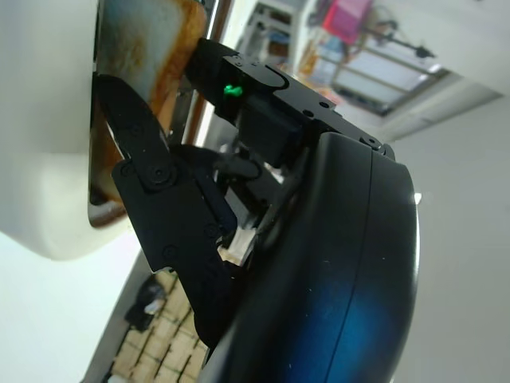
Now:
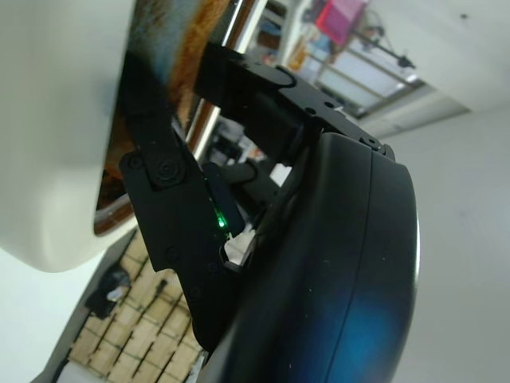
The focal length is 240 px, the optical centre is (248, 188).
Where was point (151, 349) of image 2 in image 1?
[189, 362]
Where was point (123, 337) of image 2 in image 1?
[162, 349]
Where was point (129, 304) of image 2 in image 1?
[166, 317]
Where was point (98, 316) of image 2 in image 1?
[137, 329]
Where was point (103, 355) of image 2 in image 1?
[144, 368]
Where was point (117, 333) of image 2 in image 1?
[156, 346]
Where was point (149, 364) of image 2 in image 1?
[188, 377]
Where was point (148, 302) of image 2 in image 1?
[184, 314]
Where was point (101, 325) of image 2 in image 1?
[141, 339]
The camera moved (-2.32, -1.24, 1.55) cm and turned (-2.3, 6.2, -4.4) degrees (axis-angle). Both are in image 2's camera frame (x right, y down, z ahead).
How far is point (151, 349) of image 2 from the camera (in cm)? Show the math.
Match in image 1: (189, 362)
Lens distortion: small
Corrected for the turn = (189, 362) rotated by (2.3, -6.2, 4.4) degrees = (150, 348)
Disparity in x = 150 - 151 = -1 px, too small to triangulate
Depth by eye ≈ 283.6 cm
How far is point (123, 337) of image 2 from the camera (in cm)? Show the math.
Match in image 1: (162, 349)
Lens distortion: small
Corrected for the turn = (162, 349) rotated by (2.3, -6.2, 4.4) degrees = (122, 335)
Disparity in y = 335 - 337 = -2 px, too small to triangulate
Depth by eye ≈ 278.9 cm
